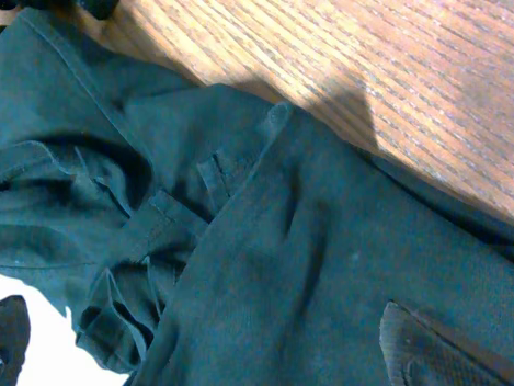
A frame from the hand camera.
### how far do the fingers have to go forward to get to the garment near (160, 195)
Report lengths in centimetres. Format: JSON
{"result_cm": 12.1}

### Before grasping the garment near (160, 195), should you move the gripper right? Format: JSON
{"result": false}

